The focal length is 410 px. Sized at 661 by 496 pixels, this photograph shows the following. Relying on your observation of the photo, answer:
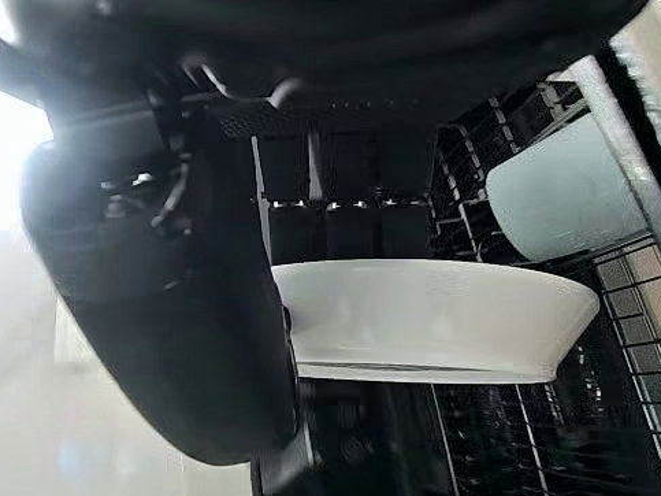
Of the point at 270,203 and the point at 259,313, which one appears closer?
the point at 259,313

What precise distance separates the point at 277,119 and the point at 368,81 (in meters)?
0.03

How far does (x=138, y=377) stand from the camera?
0.07 meters

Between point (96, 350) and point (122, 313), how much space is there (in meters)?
0.01

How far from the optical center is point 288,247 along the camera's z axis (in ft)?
0.51

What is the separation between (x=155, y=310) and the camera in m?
0.06

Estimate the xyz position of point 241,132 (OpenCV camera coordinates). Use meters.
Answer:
(-0.019, -0.024, 0.084)

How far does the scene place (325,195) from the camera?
0.14m

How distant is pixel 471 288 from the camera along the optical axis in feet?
0.41

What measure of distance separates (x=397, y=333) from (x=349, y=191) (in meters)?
0.05

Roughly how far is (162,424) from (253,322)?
3.0 centimetres

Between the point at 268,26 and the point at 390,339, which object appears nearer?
the point at 268,26

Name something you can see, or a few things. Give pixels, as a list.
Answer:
- pale cup (554, 188)
- dish (445, 319)

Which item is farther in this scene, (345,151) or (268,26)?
(345,151)

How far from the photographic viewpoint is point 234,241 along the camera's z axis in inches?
2.56

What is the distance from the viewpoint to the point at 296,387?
0.10 meters

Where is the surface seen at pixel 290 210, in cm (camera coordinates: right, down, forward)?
(-1.5, -1.4, 15.4)

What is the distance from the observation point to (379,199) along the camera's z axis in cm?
13.8
